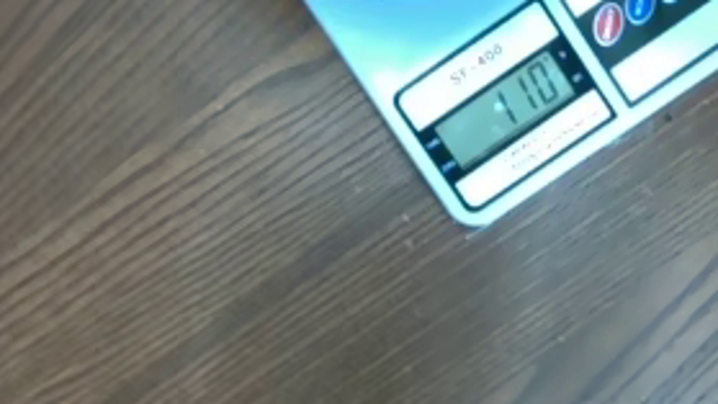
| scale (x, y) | <593, 65> |
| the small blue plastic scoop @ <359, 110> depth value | Not in view |
